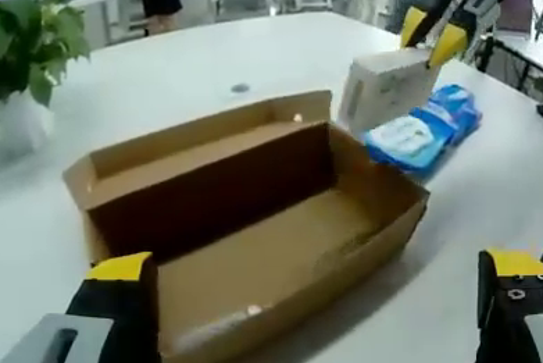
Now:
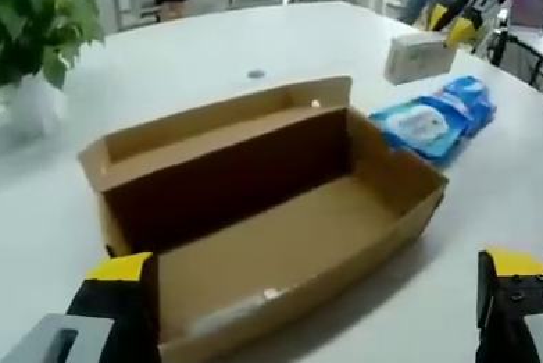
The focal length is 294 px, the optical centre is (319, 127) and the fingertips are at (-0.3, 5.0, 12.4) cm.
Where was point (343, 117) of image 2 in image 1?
[325, 131]
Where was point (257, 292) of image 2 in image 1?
[240, 309]
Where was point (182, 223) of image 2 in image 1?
[168, 239]
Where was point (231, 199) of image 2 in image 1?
[216, 215]
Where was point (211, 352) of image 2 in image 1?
out of view
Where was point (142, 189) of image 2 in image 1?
[127, 206]
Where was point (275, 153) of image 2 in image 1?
[258, 169]
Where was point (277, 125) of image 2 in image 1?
[261, 140]
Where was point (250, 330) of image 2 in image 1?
[230, 348]
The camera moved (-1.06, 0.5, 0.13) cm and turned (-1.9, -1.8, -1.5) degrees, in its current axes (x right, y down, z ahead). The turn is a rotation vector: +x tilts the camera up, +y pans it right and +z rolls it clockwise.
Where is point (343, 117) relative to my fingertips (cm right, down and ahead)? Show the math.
Match in image 1: (325, 131)
Lens distortion: small
Without the rotation = (325, 131) rotated by (1.9, 1.8, 1.5) degrees = (334, 122)
Shift in x = 334 - 343 = -9 px, too small to triangulate
Depth by eye: about 35.1 cm
Right of the camera = (x - centre x) * depth / focal length = (343 - 319) * 35.1 / 294 = 2.9 cm
Down from the camera = (y - centre y) * depth / focal length = (117 - 127) * 35.1 / 294 = -1.2 cm
From the fingertips = (right, down, depth) - fingertips = (2.9, -1.2, 35.1) - (-0.3, 5.0, 12.4) = (3.2, -6.2, 22.7) cm
Between the fingers? no
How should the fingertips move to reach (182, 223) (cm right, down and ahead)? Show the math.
Match in image 1: (168, 239)
Lens distortion: too large to triangulate
Depth by eye: about 27.1 cm
Right of the camera: about -14.2 cm
Down from the camera: about 10.0 cm
From the fingertips = (right, down, depth) - fingertips = (-14.2, 10.0, 27.1) - (-0.3, 5.0, 12.4) = (-13.9, 5.0, 14.7) cm
Between the fingers? no
